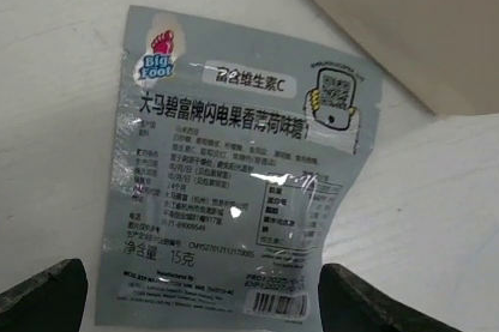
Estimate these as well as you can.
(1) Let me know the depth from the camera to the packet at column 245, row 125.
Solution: ~6.4 in
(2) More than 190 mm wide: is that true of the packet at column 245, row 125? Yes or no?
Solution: no
